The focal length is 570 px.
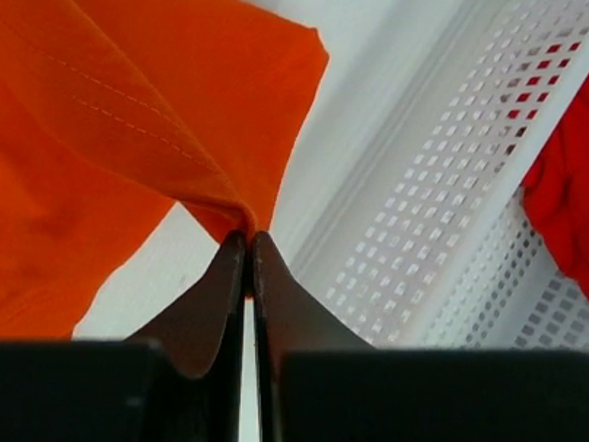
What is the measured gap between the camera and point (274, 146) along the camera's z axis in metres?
0.29

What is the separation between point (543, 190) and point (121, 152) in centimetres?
31.9

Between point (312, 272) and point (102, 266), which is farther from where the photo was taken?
point (312, 272)

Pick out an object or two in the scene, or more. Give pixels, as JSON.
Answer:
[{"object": "orange t-shirt", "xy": [80, 114]}]

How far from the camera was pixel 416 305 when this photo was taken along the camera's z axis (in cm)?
27.6

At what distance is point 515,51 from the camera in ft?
1.05

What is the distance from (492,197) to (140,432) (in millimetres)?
238

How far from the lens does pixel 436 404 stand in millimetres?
33

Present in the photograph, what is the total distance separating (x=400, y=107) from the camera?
35.0 centimetres

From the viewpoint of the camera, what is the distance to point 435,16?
34.5cm

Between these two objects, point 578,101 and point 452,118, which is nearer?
point 452,118

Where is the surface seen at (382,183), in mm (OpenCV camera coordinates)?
(54, -24, 358)

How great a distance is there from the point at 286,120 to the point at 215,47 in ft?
0.17

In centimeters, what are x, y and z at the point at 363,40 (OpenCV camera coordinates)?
(3.9, -10.3, 32.2)

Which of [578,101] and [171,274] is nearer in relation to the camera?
[171,274]

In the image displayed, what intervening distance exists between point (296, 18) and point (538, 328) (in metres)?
0.31

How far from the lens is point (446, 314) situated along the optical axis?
0.43 meters

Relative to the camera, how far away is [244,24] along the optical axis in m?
0.26
